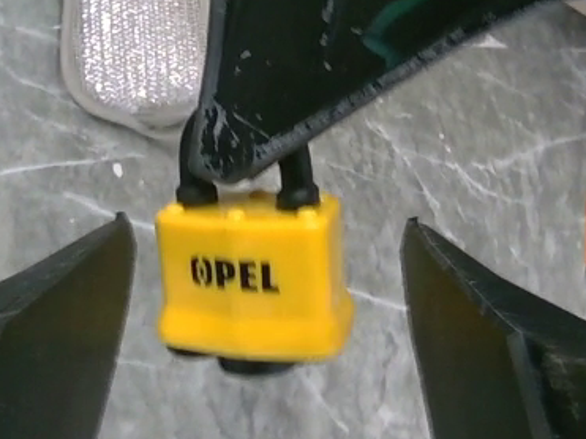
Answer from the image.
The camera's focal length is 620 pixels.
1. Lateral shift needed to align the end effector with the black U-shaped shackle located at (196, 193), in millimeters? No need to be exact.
17 left
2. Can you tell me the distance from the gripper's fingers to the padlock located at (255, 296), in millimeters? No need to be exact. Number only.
13
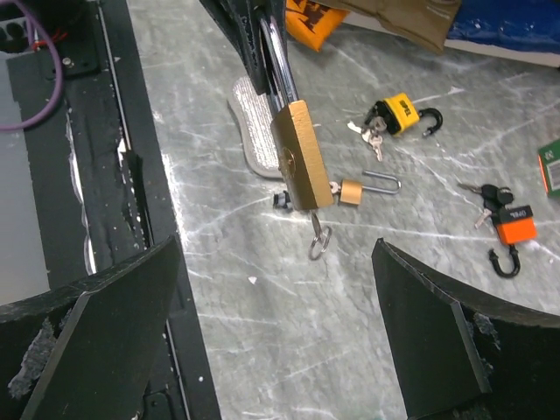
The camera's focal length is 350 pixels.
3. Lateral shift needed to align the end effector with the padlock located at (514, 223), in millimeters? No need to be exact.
288 right
